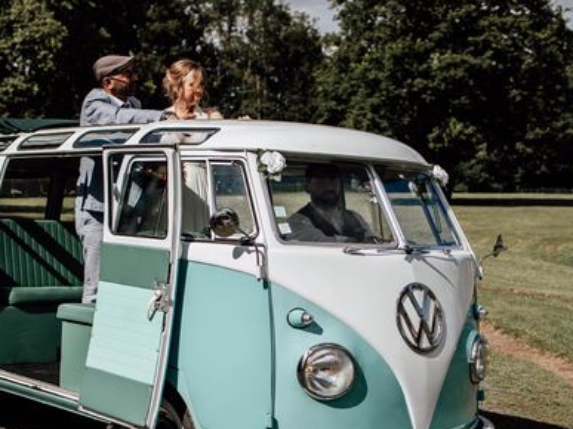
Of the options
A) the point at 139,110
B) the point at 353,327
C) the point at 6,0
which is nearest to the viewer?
the point at 353,327

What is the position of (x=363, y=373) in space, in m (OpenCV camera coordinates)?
(0.43, 0.90, 5.87)

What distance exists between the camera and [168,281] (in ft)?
19.8

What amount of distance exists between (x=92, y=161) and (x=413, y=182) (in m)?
2.41

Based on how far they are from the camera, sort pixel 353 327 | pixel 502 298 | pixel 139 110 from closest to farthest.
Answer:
pixel 353 327 → pixel 139 110 → pixel 502 298

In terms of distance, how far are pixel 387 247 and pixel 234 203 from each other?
0.96 metres

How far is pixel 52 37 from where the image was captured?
31.1m

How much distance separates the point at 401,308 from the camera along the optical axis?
6046mm

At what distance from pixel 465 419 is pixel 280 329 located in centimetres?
148

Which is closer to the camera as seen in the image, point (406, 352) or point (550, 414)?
point (406, 352)

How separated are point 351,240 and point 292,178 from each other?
52 cm

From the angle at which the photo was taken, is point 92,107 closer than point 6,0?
Yes

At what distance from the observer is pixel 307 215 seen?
20.4ft

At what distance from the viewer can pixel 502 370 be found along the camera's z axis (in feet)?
38.8

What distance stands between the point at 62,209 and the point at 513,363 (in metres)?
6.01

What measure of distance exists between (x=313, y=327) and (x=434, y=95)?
132 ft

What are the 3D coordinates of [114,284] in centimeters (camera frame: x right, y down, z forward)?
(-108, 44, 647)

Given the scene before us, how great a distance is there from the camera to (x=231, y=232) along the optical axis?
228 inches

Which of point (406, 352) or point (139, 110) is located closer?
point (406, 352)

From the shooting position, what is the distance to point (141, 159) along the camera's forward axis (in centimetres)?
655

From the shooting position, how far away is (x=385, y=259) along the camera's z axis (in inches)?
240

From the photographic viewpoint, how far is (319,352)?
576 cm

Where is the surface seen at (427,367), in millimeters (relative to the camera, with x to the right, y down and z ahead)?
(829, 904, 6134)
